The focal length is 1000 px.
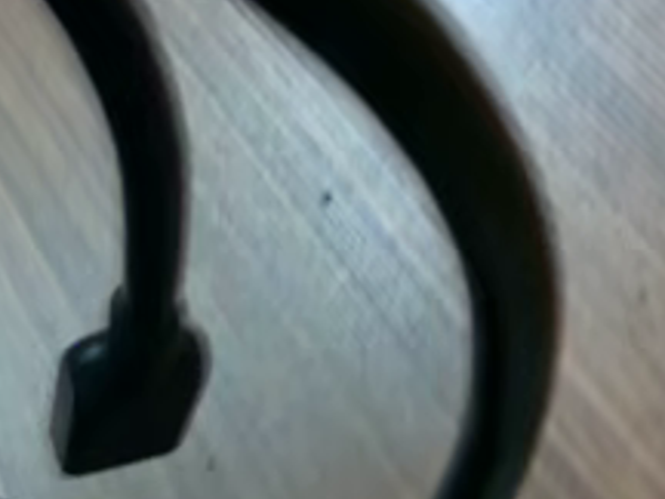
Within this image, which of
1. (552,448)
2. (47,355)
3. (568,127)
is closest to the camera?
(552,448)

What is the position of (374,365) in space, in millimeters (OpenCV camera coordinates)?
(9, 27, 237)

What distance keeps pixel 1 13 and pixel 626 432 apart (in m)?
0.22

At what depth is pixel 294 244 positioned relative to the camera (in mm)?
254

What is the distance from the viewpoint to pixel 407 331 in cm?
23.7

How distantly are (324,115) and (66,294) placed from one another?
0.09 metres

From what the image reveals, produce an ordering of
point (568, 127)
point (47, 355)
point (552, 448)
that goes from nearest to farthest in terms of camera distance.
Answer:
point (552, 448), point (568, 127), point (47, 355)

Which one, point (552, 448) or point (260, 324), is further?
point (260, 324)

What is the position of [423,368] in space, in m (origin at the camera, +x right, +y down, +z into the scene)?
(0.019, 0.027, 0.233)

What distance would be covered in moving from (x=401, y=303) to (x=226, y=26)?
0.10 m

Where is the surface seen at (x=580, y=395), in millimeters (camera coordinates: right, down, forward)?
(50, 31, 221)

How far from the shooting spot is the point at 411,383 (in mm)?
233

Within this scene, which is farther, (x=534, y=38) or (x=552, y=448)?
(x=534, y=38)

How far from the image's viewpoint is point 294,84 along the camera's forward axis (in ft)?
0.88

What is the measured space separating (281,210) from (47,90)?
92 mm

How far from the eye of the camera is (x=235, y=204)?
0.862 ft

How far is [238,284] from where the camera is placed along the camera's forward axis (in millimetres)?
254

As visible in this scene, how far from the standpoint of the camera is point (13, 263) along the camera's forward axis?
280 mm

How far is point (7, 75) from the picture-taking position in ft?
1.00

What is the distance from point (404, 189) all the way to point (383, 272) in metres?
0.02

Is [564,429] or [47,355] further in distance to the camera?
[47,355]

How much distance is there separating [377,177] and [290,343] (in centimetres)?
4.6

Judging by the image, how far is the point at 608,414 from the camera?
0.22 m
